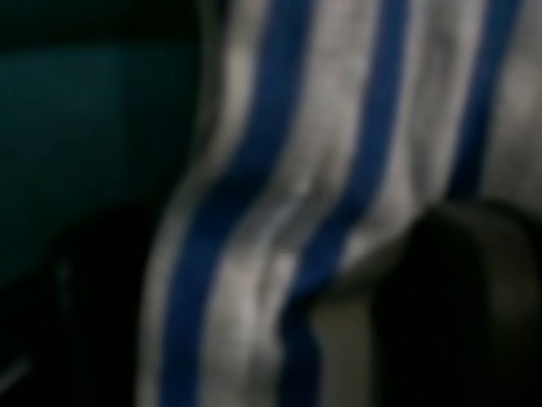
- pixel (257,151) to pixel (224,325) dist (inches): 0.9
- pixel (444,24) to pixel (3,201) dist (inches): 2.7
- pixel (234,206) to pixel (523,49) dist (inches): 1.9
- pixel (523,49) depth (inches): 3.9
